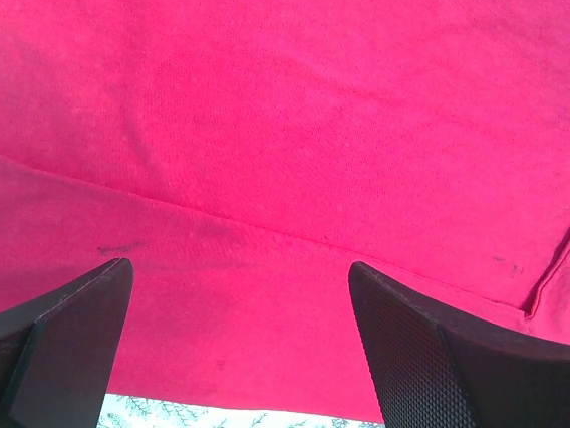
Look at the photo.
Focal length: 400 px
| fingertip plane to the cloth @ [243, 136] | 0.09m |
